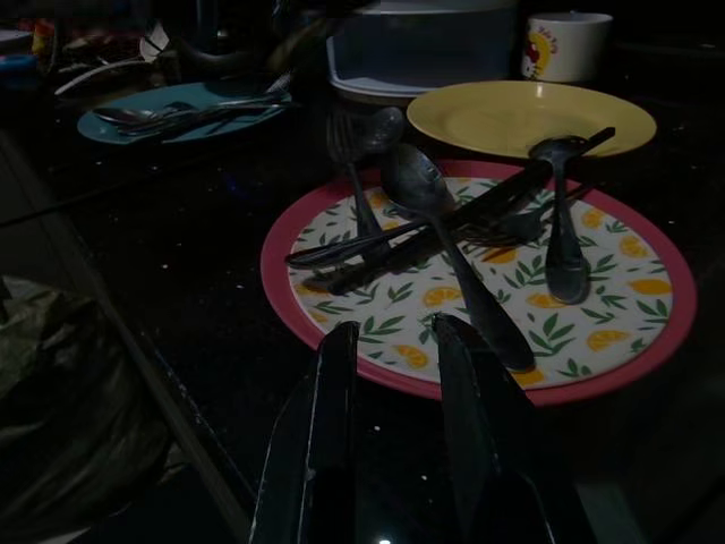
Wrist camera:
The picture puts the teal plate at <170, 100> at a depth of 490 mm.
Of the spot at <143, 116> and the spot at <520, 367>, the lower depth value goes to the spot at <520, 367>.
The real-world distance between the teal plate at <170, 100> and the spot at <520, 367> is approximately 464 mm.
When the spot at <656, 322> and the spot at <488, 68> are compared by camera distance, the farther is the spot at <488, 68>.
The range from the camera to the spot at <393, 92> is 527 mm.
